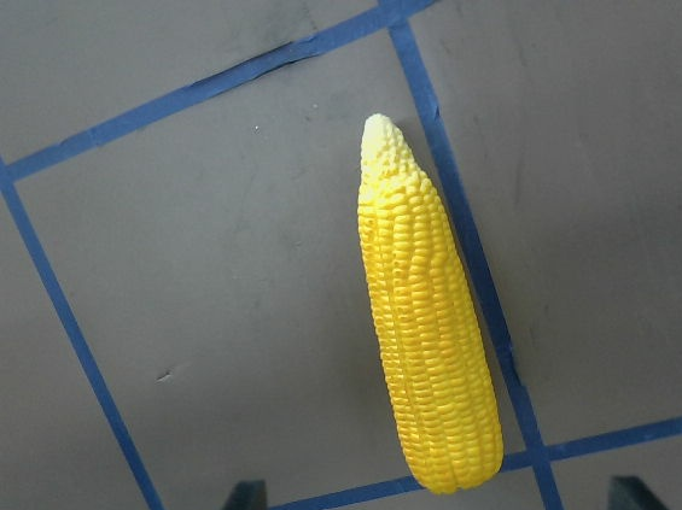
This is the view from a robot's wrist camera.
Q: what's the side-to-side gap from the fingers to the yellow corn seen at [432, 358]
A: I need to move sideways to line up with the yellow corn seen at [432, 358], and the move is 0.007 m right.
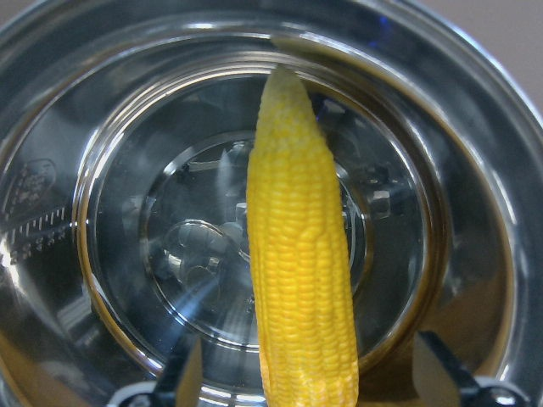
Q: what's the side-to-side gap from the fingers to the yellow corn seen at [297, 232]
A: I need to move sideways to line up with the yellow corn seen at [297, 232], and the move is 0.002 m left.
